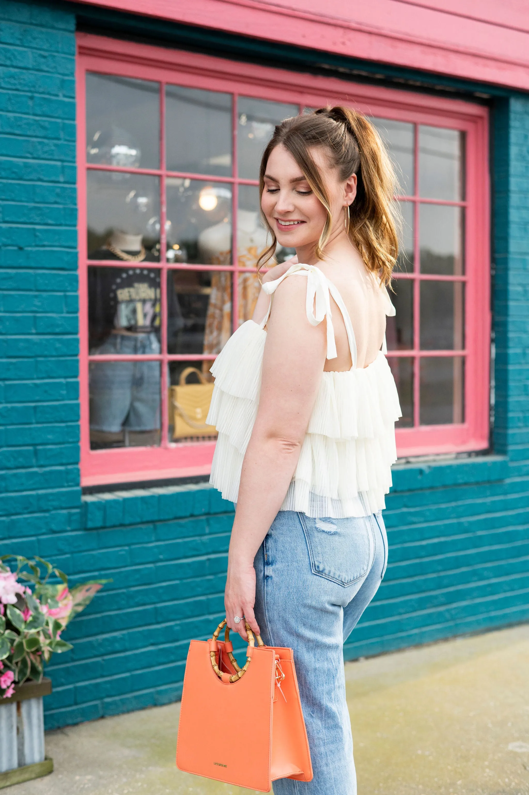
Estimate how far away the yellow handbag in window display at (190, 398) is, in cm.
368.0
